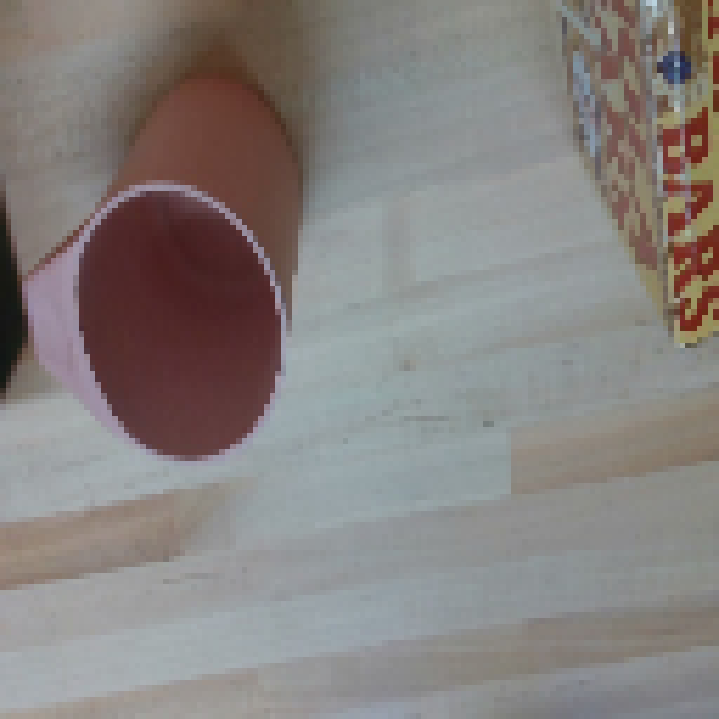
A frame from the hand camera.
the surface at [452, 75] observed depth (m) = 0.317
mug in frame = Yes.
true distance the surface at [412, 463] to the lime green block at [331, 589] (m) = No lime green block visible.
